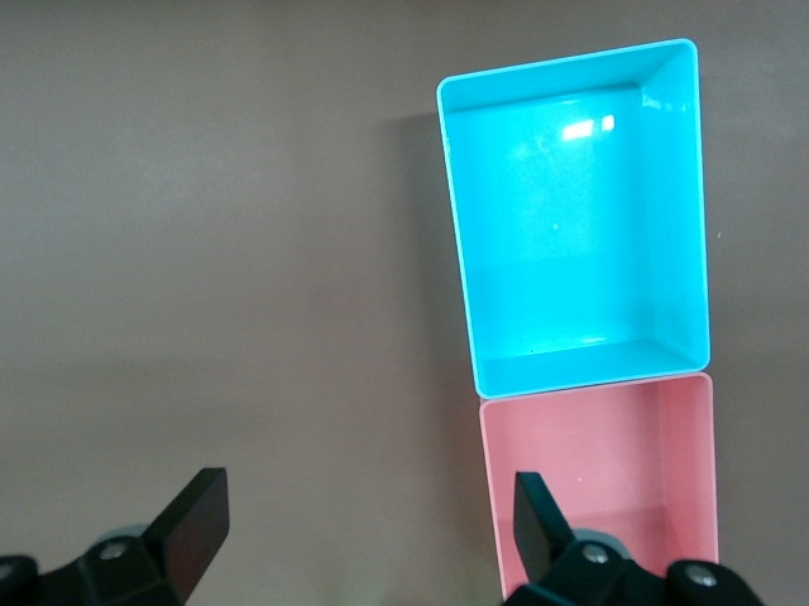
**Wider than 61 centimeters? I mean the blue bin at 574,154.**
no

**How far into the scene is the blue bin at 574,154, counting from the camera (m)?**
0.54

